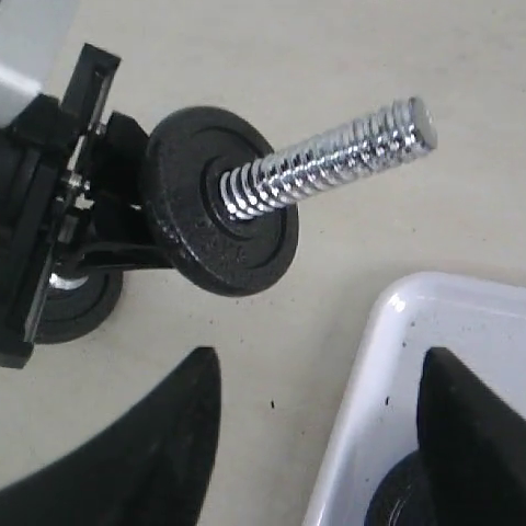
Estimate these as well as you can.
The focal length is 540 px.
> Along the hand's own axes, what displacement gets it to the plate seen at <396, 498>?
33mm right, 117mm down, 82mm forward.
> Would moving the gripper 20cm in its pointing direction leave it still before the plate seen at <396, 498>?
No.
